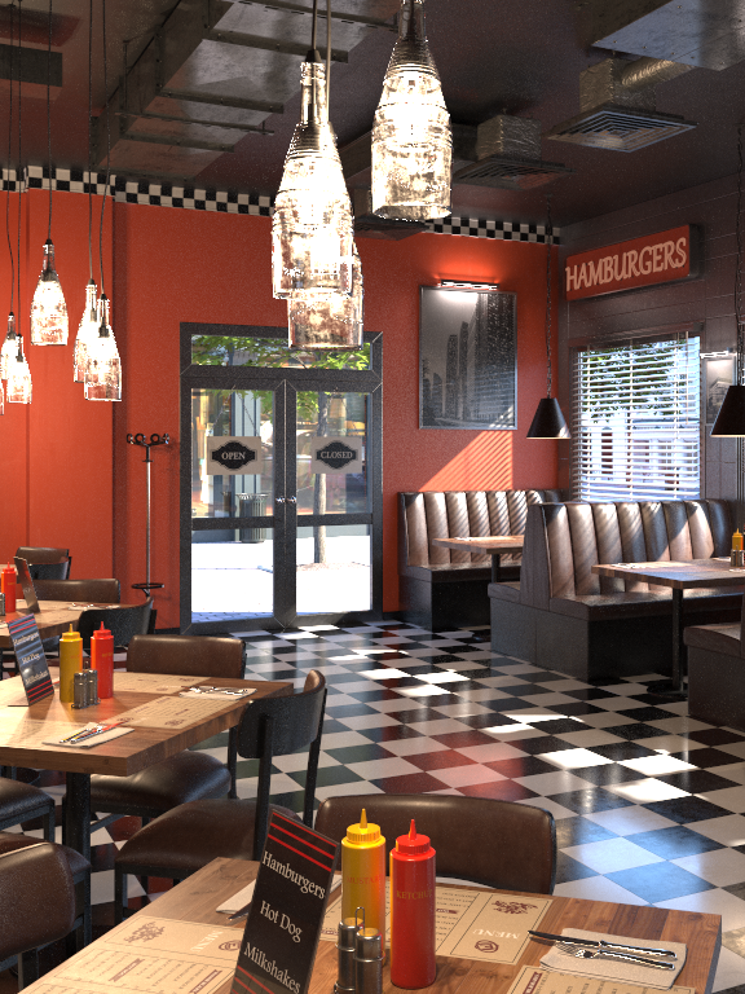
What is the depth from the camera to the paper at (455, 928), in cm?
193.0
